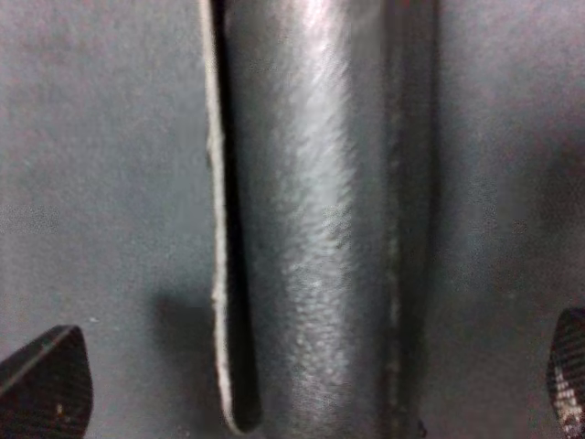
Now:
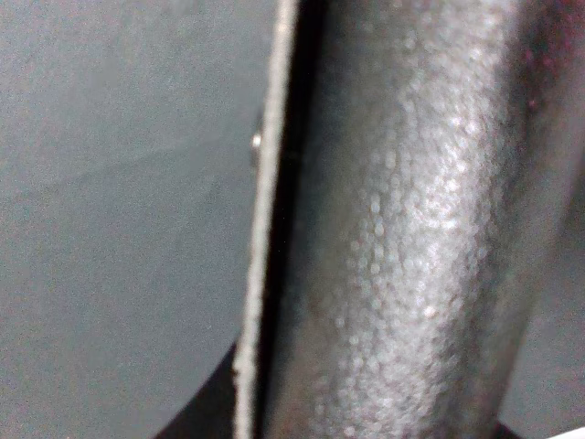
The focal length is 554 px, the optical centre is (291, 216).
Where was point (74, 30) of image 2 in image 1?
out of view
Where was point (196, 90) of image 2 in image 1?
[33, 181]
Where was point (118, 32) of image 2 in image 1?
out of view
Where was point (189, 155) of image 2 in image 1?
out of view
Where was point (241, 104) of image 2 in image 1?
[119, 239]
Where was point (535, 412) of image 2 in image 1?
out of view
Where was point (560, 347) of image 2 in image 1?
out of view
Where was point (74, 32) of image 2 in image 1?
out of view
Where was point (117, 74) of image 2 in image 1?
out of view
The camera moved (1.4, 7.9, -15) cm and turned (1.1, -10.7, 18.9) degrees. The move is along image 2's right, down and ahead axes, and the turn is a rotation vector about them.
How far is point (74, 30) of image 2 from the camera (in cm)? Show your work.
Same point in image 1: out of view, so can't triangulate
Depth ≈ 29.2 cm
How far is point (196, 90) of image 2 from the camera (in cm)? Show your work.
Same point in image 1: (33, 181)
Lens distortion: small
With the camera's turn undone = (33, 181) rotated by (-1.1, 10.7, -18.9) degrees = (152, 257)
Shift in y = 257 − 90 = 167 px
Pixels from centre = 257 − 216 = 41 px
Depth = (focal length × move down − pixels from centre × move ahead) ÷ shift = (554 × 7.9 − 41 × (-15)) ÷ 167 = (4376.6 − (-615)) ÷ 167 = 4991.6 ÷ 167 = 29.9 cm
